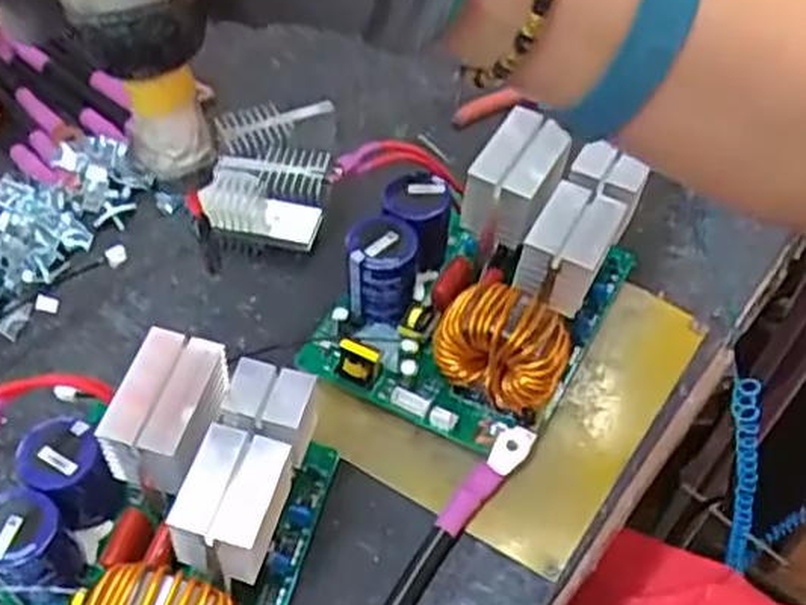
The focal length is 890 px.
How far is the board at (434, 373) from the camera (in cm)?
42.1
